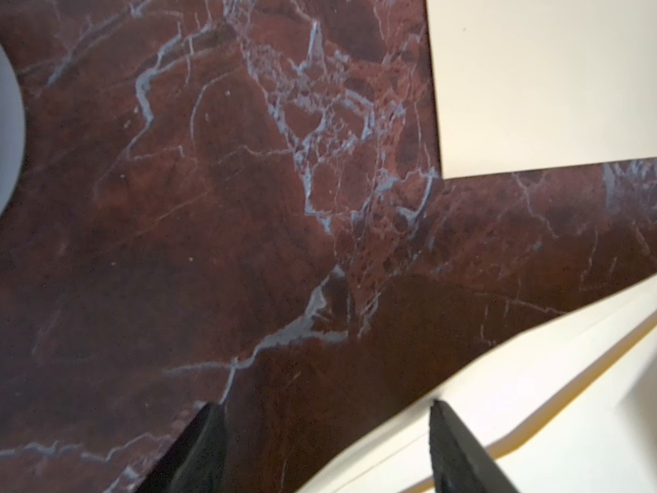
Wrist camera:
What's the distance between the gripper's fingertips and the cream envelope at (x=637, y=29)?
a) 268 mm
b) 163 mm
b
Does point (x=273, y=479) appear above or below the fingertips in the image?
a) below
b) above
a
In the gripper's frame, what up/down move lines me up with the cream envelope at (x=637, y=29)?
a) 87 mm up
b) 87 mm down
a
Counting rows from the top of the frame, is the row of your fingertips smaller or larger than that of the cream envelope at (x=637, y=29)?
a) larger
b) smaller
a
